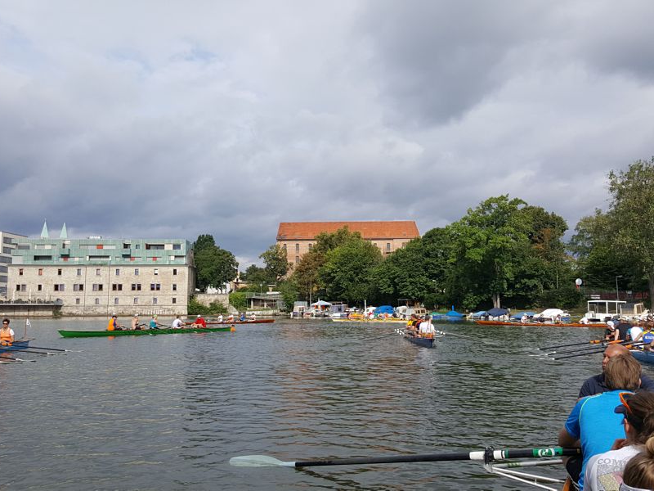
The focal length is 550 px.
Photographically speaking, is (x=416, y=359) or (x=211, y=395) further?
(x=416, y=359)

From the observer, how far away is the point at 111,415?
1406 cm

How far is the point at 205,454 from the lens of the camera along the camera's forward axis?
1079cm

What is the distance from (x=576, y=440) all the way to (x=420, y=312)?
7366 centimetres

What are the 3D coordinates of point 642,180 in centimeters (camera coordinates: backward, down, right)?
(-5868, -687, 3345)

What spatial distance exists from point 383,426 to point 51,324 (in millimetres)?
69004

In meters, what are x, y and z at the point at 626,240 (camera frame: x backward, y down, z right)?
(-56.07, -0.53, 30.32)

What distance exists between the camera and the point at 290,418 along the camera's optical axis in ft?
45.0

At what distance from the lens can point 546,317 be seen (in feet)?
200

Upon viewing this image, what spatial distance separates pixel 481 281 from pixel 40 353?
205 feet

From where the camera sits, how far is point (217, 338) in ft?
141

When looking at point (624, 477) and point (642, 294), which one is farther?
point (642, 294)

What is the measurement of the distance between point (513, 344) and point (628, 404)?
32870 mm

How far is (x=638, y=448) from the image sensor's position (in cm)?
433

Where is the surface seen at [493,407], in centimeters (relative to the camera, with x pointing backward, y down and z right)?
(-1518, 444, 457)

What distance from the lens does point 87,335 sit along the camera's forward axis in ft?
138

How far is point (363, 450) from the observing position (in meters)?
10.8

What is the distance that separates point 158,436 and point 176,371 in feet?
35.2

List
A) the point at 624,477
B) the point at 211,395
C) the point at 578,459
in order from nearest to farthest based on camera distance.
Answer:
the point at 624,477, the point at 578,459, the point at 211,395

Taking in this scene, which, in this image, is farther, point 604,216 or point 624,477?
point 604,216

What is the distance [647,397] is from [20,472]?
391 inches

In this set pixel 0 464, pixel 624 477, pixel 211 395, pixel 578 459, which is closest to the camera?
pixel 624 477

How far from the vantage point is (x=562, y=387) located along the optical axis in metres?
18.4
